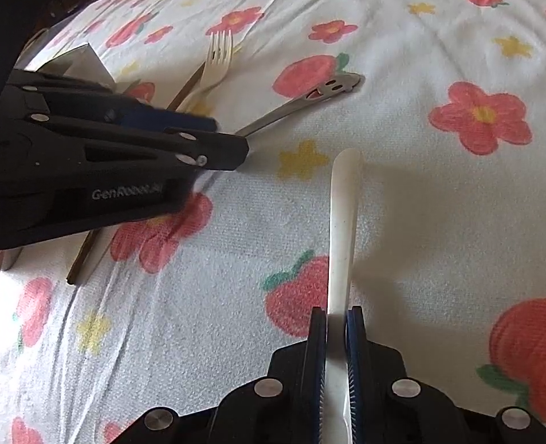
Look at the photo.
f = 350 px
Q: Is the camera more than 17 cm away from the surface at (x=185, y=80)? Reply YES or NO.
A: YES.
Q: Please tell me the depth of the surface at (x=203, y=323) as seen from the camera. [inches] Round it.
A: 6 in.
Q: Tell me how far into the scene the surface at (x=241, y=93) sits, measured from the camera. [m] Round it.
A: 0.22 m.
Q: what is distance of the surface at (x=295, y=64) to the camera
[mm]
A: 223 mm.
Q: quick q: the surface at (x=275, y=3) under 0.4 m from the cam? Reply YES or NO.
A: YES.
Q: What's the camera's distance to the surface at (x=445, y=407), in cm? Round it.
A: 6 cm.
